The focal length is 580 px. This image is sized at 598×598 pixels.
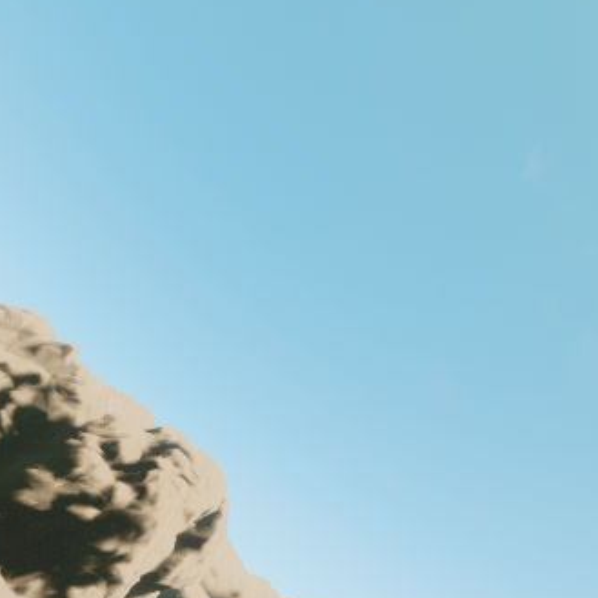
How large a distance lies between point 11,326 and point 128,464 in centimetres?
2120

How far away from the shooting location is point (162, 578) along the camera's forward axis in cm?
5147

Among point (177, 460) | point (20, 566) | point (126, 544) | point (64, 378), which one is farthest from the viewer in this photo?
point (64, 378)

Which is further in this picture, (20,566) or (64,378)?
(64,378)

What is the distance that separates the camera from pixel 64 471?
46116mm

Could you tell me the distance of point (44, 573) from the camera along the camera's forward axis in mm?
42993

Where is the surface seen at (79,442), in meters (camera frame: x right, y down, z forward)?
(-18.66, 11.84, 49.39)

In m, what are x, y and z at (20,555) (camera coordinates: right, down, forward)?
(-20.01, 18.05, 42.58)

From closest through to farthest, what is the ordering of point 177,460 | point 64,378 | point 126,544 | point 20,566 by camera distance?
point 20,566
point 126,544
point 177,460
point 64,378

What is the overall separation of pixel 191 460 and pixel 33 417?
47.8 ft

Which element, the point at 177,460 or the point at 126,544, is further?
the point at 177,460

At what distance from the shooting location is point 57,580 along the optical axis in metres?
43.4

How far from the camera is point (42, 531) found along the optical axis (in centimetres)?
4386

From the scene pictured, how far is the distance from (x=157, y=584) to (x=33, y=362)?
78.5 feet

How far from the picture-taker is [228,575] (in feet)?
251

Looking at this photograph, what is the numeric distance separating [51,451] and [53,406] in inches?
230

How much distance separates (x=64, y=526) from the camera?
4425 centimetres

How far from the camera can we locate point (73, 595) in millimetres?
43135

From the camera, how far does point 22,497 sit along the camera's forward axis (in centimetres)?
4332

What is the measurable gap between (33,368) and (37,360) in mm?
2007

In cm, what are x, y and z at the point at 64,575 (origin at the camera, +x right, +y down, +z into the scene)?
(-1730, 1991, 4389)

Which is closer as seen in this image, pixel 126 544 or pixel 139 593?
pixel 126 544

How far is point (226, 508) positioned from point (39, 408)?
20.4 m
